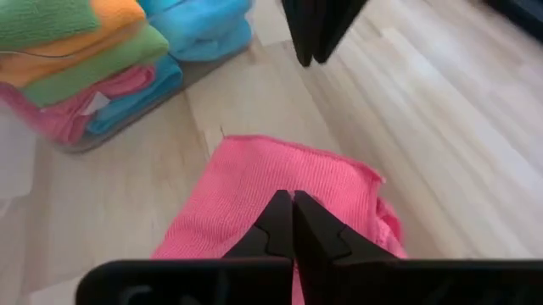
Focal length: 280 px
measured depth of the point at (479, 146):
23.7 cm
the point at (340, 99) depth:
26.6 cm
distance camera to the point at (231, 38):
27.6 cm
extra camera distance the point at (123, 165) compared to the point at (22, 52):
7.1 cm
